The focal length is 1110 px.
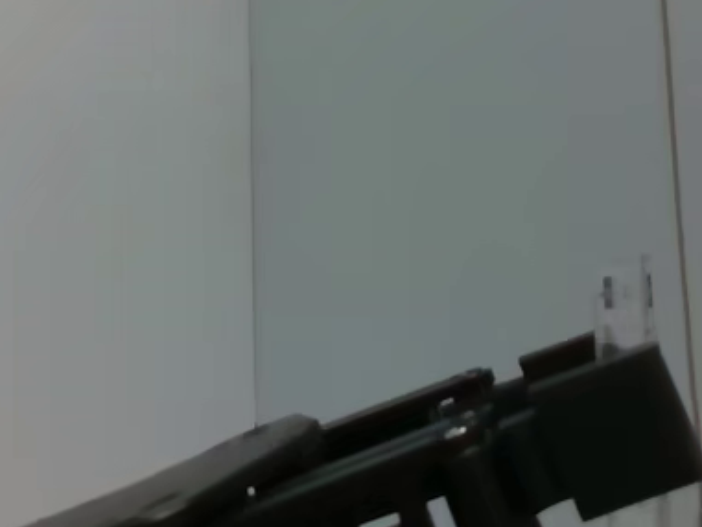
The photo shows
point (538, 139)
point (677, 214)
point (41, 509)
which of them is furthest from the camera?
point (41, 509)

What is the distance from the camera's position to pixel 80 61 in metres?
0.76

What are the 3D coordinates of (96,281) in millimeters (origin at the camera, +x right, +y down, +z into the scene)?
(-173, 12, 763)

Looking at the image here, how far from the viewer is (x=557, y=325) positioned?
56.7 centimetres

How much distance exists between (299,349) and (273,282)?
0.06m

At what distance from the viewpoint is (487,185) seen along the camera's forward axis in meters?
0.61

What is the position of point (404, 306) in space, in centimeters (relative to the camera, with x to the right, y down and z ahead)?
(3.2, 2.6, 67.5)

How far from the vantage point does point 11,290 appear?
73.1cm

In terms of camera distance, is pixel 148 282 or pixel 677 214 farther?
pixel 148 282

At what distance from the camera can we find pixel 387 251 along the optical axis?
68.9 centimetres

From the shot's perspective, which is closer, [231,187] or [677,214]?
[677,214]

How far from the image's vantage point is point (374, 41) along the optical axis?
2.294 feet

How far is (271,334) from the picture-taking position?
810 mm

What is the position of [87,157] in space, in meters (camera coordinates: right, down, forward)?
(-0.181, -0.073, 0.761)

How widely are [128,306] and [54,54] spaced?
7.07 inches

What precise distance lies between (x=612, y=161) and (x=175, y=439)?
396 millimetres

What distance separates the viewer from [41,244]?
2.435 feet

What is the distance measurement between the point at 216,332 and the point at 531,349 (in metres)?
0.30

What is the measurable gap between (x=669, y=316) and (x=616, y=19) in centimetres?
14.4

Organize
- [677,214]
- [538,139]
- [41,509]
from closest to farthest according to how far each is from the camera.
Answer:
[677,214] → [538,139] → [41,509]

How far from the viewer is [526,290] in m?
0.59

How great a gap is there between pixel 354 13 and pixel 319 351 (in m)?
0.23

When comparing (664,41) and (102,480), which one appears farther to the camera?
(102,480)
